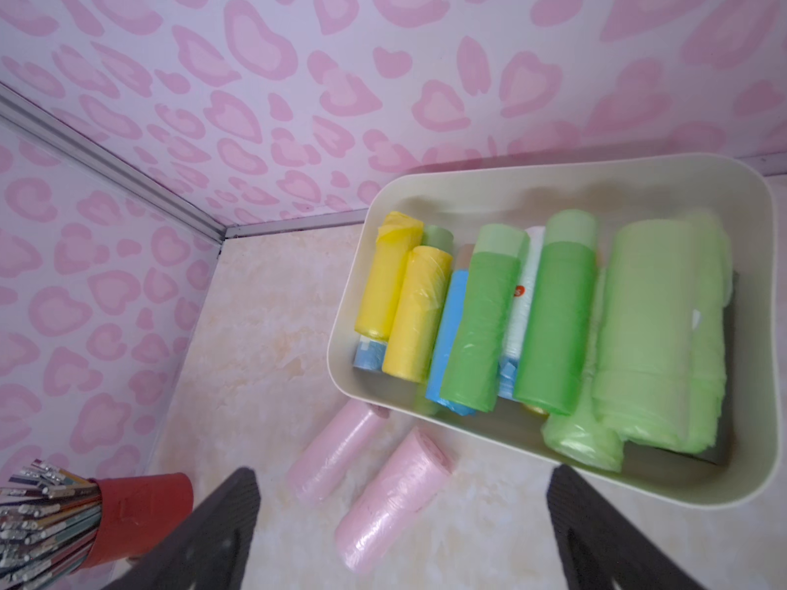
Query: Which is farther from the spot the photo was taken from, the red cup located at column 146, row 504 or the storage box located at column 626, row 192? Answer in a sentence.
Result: From the camera's viewpoint, the farther of the red cup located at column 146, row 504 and the storage box located at column 626, row 192 is the red cup.
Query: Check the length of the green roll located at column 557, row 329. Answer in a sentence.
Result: The true length of the green roll located at column 557, row 329, not its pixel size, is 0.148 meters.
